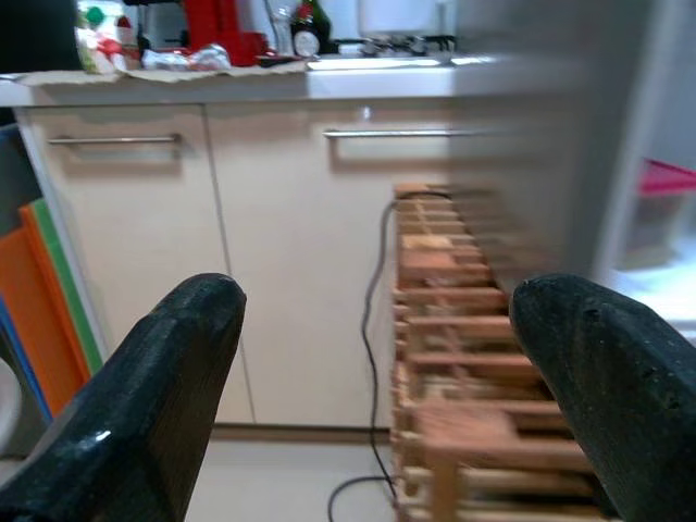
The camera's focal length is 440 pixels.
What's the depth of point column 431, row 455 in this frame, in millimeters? 237 mm
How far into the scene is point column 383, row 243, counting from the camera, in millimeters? 733 mm
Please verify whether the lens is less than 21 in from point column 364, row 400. nope
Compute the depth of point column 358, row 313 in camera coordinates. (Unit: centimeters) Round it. 80 cm
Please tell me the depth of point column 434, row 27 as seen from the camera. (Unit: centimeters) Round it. 88 cm
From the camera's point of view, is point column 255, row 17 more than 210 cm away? nope
